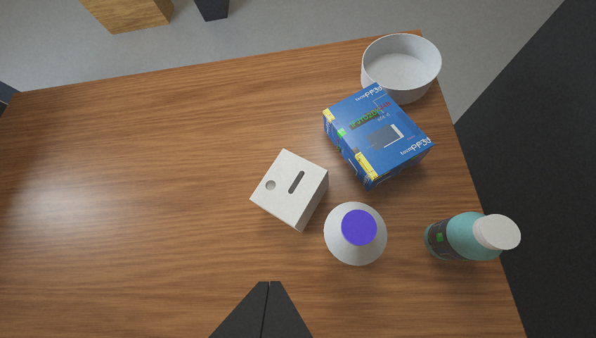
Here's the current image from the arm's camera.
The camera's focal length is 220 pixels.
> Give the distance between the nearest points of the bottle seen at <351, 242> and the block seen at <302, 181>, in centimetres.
3.1
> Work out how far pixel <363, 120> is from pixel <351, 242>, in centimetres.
19.0
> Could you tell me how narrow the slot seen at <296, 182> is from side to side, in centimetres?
0.7
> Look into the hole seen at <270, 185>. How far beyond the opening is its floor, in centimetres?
0.8
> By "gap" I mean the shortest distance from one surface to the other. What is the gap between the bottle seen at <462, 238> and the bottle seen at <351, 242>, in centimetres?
6.6
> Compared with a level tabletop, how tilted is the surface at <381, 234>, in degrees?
55
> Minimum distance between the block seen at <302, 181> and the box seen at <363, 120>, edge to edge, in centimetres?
4.4
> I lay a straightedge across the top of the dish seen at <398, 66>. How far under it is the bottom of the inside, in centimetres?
3.8
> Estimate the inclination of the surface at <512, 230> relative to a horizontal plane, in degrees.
0
